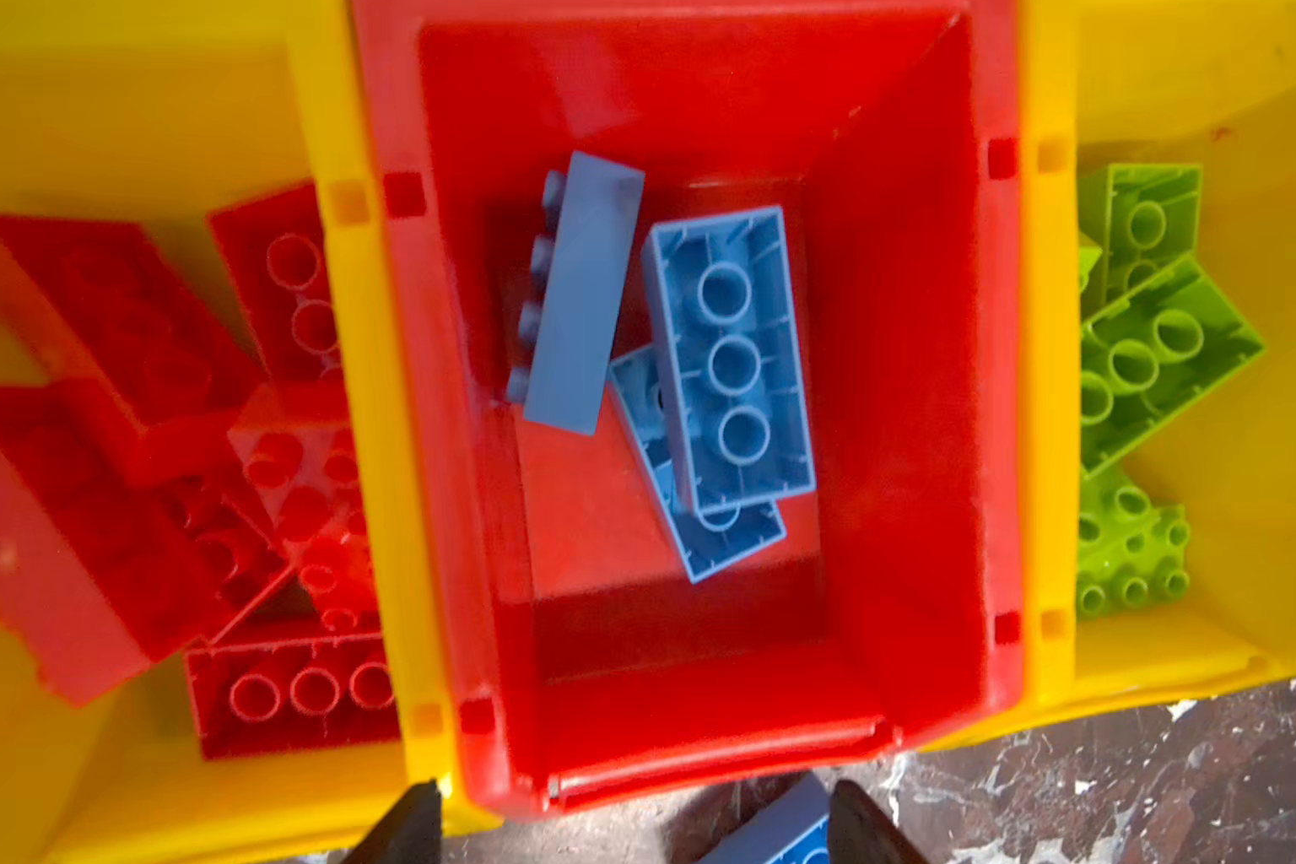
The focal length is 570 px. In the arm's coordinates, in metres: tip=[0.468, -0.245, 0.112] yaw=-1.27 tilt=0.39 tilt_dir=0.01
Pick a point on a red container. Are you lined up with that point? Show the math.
Red container: pixel (914, 384)
Spot straight below the gripper: (593, 629)
Gap right in the picture ≈ 0.073 m
Gap up in the picture ≈ 0.071 m
Picture right, in the arm's axes = (cos(yaw), sin(yaw)) = (cos(-1.27), sin(-1.27)) = (0.296, -0.955)
Picture up, in the arm's axes = (-sin(yaw), cos(yaw)) = (0.955, 0.296)
Move = gap right * picture right + gap up * picture up = 0.073 * (0.296, -0.955) + 0.071 * (0.955, 0.296) = (0.089, -0.049) m
Target = tip + move = (0.468, -0.245) + (0.089, -0.049) = (0.557, -0.294) m
Distance to move = sqrt(0.089^2 + (-0.049)^2) = 0.102 m
Lined up (within 0.02 m)? 0.102 >= 0.02, so no
